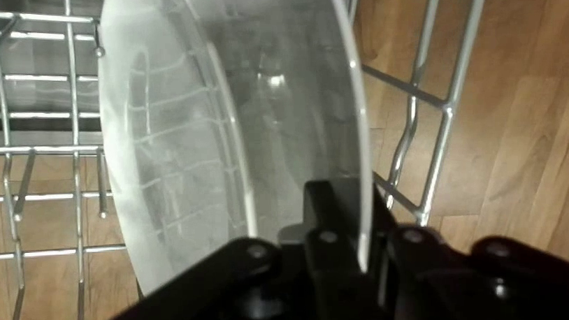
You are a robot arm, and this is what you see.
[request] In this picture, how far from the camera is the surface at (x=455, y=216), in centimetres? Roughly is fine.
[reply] 125 cm, roughly.
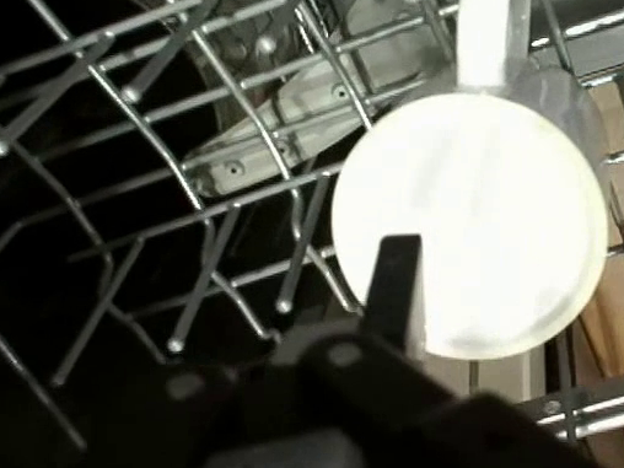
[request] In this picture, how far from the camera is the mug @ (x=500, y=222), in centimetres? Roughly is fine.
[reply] 25 cm, roughly.
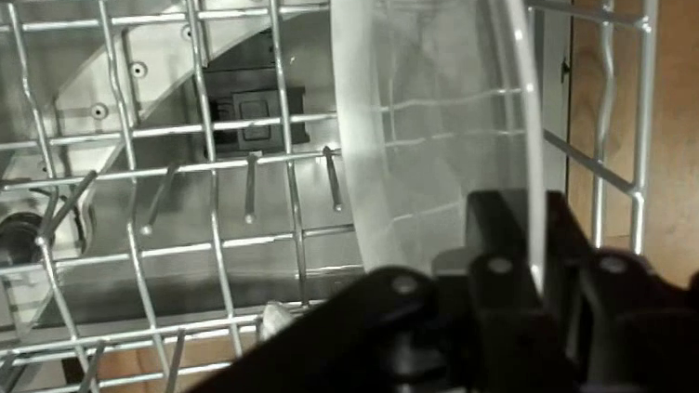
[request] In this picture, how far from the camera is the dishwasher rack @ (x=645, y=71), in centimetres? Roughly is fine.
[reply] 22 cm, roughly.
